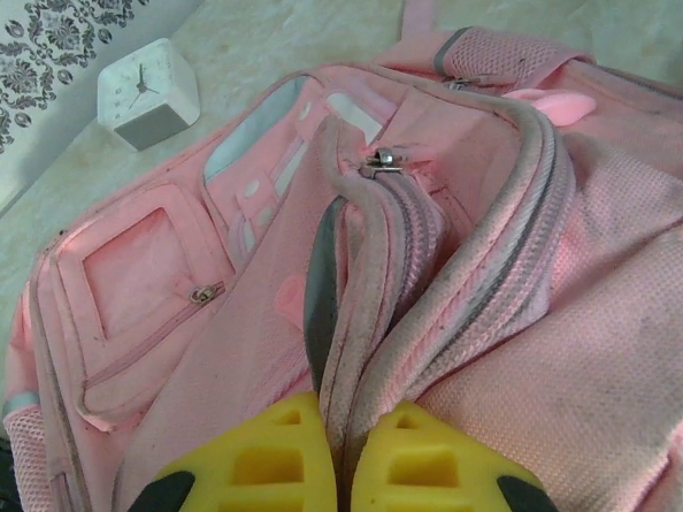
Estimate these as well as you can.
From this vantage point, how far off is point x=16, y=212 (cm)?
44.6 cm
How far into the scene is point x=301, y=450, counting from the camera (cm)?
7.0 cm
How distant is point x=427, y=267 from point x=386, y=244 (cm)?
1.1 cm
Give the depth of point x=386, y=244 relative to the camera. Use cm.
8.8 cm
